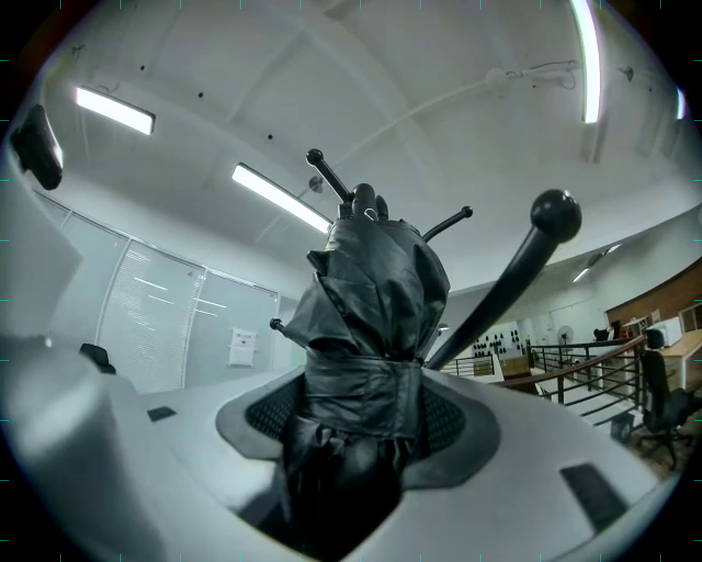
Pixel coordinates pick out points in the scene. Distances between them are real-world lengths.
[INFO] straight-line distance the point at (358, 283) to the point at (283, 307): 2.94m
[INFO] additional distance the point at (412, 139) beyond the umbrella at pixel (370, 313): 1.54m
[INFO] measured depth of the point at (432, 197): 2.40m
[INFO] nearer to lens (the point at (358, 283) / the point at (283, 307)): the point at (358, 283)
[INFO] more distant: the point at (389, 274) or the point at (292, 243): the point at (292, 243)
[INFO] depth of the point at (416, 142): 1.66m
